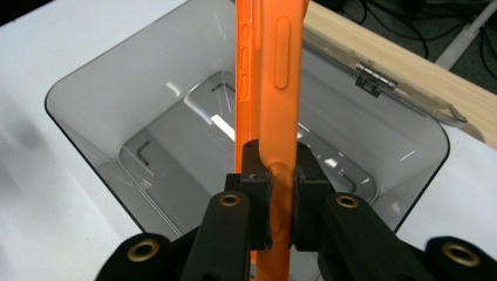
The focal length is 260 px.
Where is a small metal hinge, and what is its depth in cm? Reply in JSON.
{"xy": [373, 82], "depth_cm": 17.8}
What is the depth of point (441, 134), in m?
0.158
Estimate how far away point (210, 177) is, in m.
0.251
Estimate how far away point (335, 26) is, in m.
0.379
